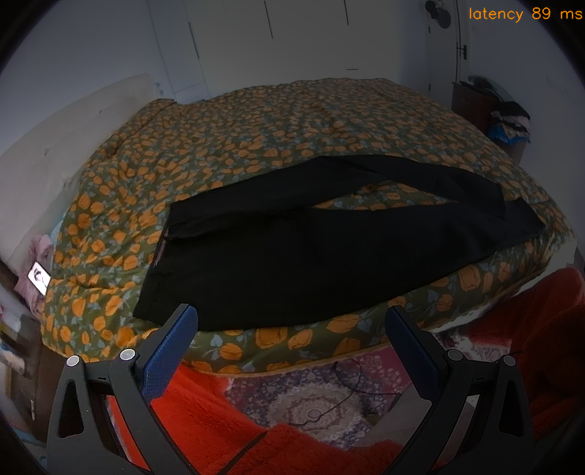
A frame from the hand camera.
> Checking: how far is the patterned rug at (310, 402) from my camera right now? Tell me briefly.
0.670 m from the camera.
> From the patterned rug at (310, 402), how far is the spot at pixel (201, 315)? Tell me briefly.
I'd say 0.612 m.
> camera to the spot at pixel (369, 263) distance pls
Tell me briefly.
It's roughly 0.352 m from the lens.
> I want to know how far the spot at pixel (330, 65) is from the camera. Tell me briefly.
That's 1.920 m.
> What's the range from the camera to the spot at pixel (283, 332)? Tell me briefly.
Close to 0.313 m.
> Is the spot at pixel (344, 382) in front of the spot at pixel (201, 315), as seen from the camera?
no
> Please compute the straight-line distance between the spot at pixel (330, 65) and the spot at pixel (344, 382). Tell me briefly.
Just about 2.790 m.
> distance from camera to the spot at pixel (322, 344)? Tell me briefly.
Depth: 0.282 m.
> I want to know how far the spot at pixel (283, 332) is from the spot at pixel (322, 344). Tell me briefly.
roughly 0.062 m
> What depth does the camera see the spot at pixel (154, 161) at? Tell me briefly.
It's roughly 0.827 m from the lens.
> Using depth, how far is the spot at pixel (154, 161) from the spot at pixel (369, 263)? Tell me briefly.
Around 0.956 m, point to point.
